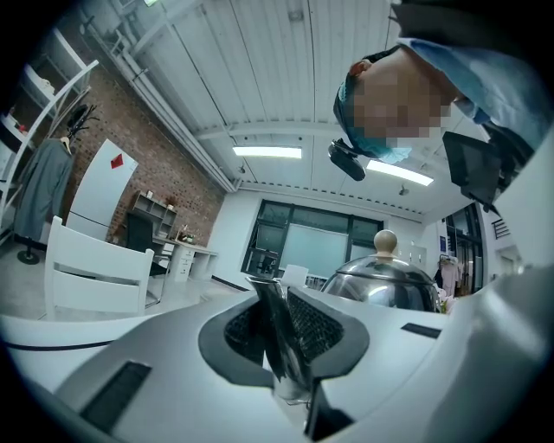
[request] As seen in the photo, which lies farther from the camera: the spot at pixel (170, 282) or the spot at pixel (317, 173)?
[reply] The spot at pixel (317, 173).
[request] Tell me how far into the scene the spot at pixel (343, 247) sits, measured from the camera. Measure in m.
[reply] 3.16 m.
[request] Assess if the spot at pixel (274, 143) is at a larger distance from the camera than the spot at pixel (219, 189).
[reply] No.
